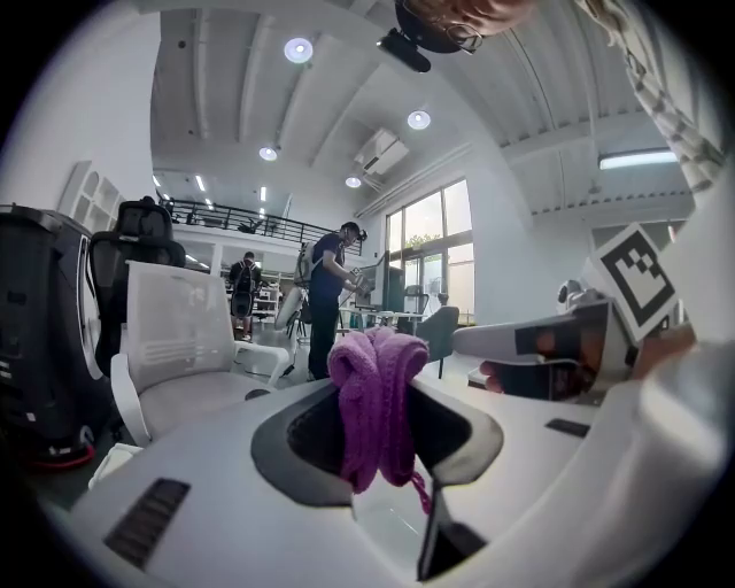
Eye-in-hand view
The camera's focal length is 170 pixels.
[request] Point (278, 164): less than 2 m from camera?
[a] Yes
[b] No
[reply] [b] No
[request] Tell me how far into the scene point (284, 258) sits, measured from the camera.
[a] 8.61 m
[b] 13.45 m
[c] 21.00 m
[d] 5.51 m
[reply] [d] 5.51 m
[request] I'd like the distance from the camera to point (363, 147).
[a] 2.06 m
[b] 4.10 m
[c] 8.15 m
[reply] [b] 4.10 m
